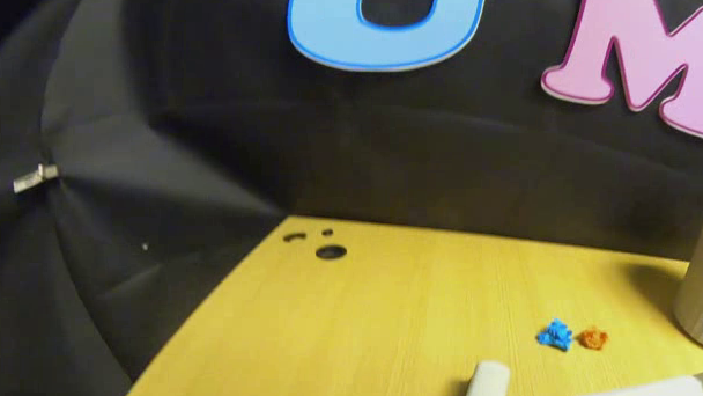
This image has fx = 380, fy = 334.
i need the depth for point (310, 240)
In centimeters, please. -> 64.7 cm
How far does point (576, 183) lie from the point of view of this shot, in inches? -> 21.3 in
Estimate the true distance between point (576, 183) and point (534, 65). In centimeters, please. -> 23.9 cm
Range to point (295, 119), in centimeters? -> 61.8 cm
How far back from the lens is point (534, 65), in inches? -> 19.1 in
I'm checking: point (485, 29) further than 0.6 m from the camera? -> no
